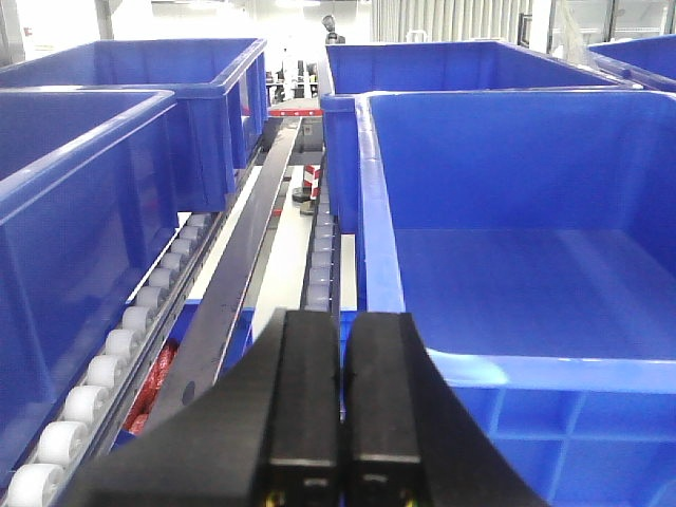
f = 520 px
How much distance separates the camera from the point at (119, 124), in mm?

457

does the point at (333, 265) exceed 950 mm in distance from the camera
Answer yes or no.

No.

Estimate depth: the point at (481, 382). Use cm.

18

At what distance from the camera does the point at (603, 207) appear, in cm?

59

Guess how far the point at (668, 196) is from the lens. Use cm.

53

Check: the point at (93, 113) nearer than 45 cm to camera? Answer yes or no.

No.

